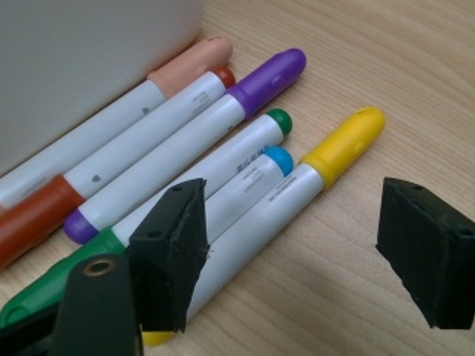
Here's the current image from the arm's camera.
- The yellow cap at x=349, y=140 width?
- 0.6in
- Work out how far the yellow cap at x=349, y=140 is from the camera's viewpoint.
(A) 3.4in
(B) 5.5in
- (B) 5.5in
